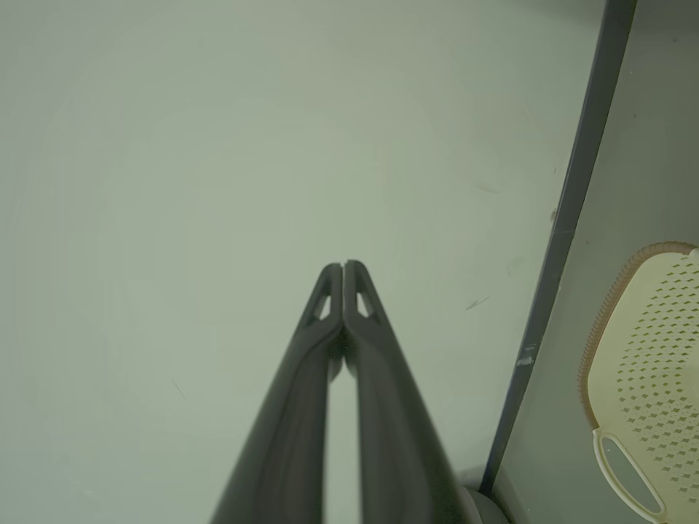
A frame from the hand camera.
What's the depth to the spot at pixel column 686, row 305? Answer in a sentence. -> Relative to the camera, the spot at pixel column 686, row 305 sits at a depth of 425 millimeters.
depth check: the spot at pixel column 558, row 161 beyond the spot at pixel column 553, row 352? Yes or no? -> No
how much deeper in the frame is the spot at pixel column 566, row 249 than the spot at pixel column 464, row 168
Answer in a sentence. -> The distance from the camera to the spot at pixel column 566, row 249 minus the distance to the spot at pixel column 464, row 168 comes out to 121 millimeters.
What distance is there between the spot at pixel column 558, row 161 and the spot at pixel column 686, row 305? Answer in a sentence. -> The distance separating the spot at pixel column 558, row 161 and the spot at pixel column 686, row 305 is roughly 283 millimeters.
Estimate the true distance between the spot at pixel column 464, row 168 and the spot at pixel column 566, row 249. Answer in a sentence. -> As the crow flies, the spot at pixel column 464, row 168 to the spot at pixel column 566, row 249 is 287 millimeters.
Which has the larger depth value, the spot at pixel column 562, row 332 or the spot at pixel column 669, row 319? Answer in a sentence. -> Looking at the spot at pixel column 562, row 332 and the spot at pixel column 669, row 319, the one further back is the spot at pixel column 562, row 332.
